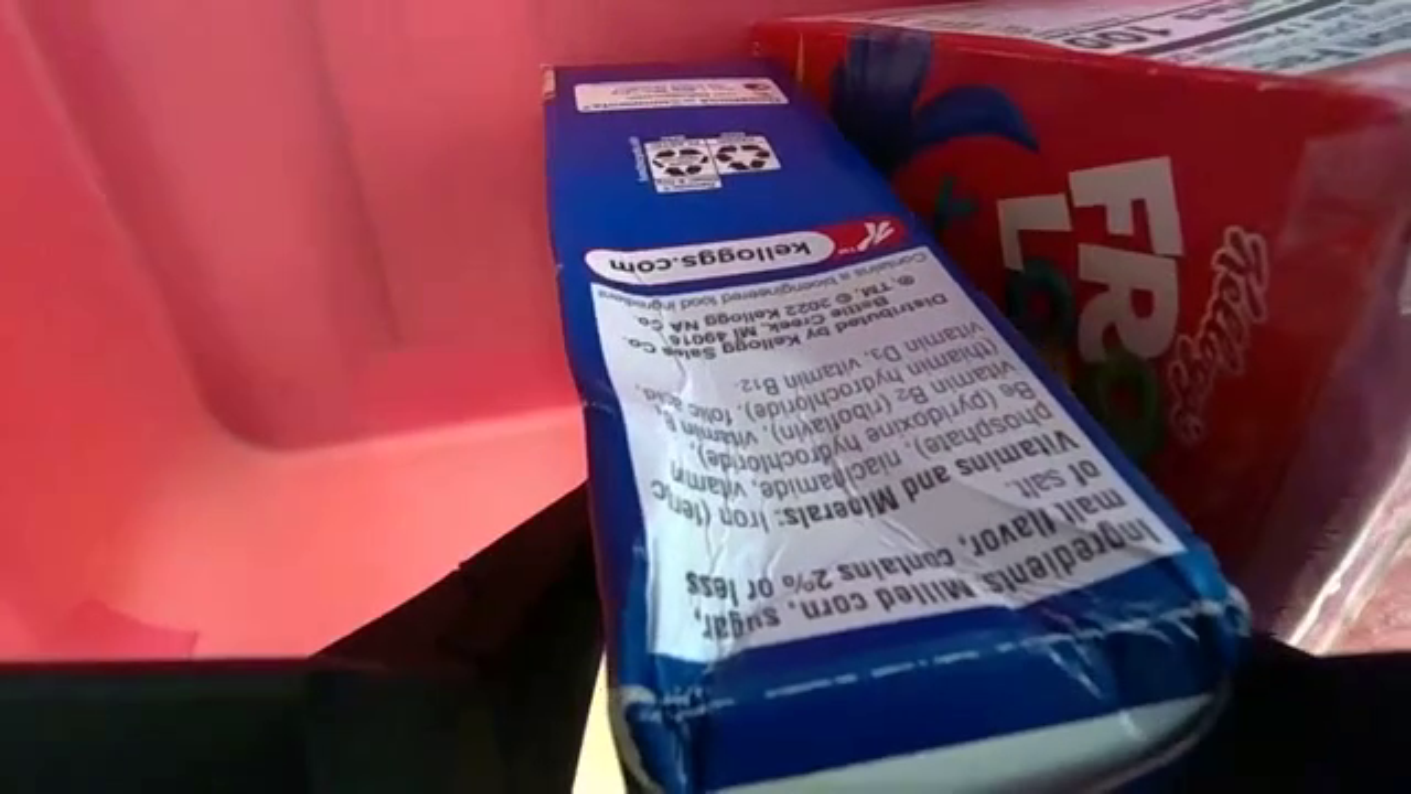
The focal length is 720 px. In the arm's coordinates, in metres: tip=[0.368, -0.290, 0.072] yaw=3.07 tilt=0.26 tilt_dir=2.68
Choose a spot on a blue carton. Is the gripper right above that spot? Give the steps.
Blue carton: pixel (929, 609)
Where the gripper would land: (673, 335)
Error right in the picture ≈ -0.006 m (measured in the arm's xy plane; from this camera angle, the point appears right of the landing spot)
Error up in the picture ≈ 0.027 m (measured in the arm's xy plane; from this camera angle, the point appears below the landing spot)
Picture right, in the arm's axes = (cos(yaw), sin(yaw)) = (cos(3.07), sin(3.07)) = (-0.997, 0.072)
Picture up, in the arm's axes = (-sin(yaw), cos(yaw)) = (-0.072, -0.997)
Move = error right × picture right + error up × picture up = -0.006 × (-0.997, 0.072) + 0.027 × (-0.072, -0.997) = (0.004, -0.027) m
New position = tip + move = (0.368, -0.290) + (0.004, -0.027) = (0.372, -0.317) m
Length of the move = √(0.004² + (-0.027)²) = 0.027 m
Lined up (within 0.02 m)? 0.027 ≥ 0.02, so no
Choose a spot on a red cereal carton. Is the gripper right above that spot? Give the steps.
Red cereal carton: pixel (1143, 153)
Where the gripper would land: (673, 335)
Error right in the picture ≈ 0.031 m
Error up in the picture ≈ 0.055 m
Picture right, in the arm's axes = (cos(yaw), sin(yaw)) = (cos(3.07), sin(3.07)) = (-0.997, 0.072)
Picture up, in the arm's axes = (-sin(yaw), cos(yaw)) = (-0.072, -0.997)
Move = error right × picture right + error up × picture up = 0.031 × (-0.997, 0.072) + 0.055 × (-0.072, -0.997) = (-0.035, -0.053) m
New position = tip + move = (0.368, -0.290) + (-0.035, -0.053) = (0.333, -0.343) m
Length of the move = √((-0.035)² + (-0.053)²) = 0.064 m
Lined up (within 0.02 m)? 0.064 ≥ 0.02, so no
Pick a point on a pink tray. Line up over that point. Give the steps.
Pink tray: pixel (292, 411)
Where the gripper would land: (673, 335)
Error right in the picture ≈ -0.088 m
Error up in the picture ≈ -0.011 m
Picture right, in the arm's axes = (cos(yaw), sin(yaw)) = (cos(3.07), sin(3.07)) = (-0.997, 0.072)
Picture up, in the arm's axes = (-sin(yaw), cos(yaw)) = (-0.072, -0.997)
Move = error right × picture right + error up × picture up = -0.088 × (-0.997, 0.072) + (-0.011) × (-0.072, -0.997) = (0.089, 0.005) m
New position = tip + move = (0.368, -0.290) + (0.089, 0.005) = (0.457, -0.285) m
Length of the move = √(0.089² + 0.005²) = 0.089 m
Already lined up (within 0.02 m)? 0.089 ≥ 0.02, so no
